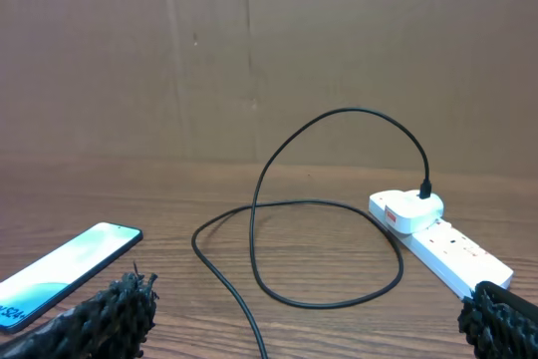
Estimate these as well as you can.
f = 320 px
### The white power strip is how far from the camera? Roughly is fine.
354 mm.

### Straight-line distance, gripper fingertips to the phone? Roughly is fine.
380 mm.

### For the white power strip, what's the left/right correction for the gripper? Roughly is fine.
149 mm right.

